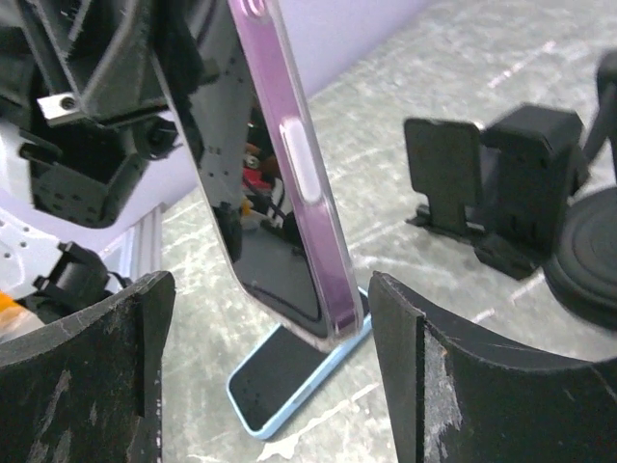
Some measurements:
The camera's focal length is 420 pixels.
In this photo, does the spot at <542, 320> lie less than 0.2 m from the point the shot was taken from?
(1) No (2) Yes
1
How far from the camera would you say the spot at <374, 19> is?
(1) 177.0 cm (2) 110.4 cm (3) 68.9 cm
3
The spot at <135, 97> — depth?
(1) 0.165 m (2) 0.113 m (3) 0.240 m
1
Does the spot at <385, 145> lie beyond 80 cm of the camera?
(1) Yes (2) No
2
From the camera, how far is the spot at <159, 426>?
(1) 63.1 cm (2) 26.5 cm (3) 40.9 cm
3
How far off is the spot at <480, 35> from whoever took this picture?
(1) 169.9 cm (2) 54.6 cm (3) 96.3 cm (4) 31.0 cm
2
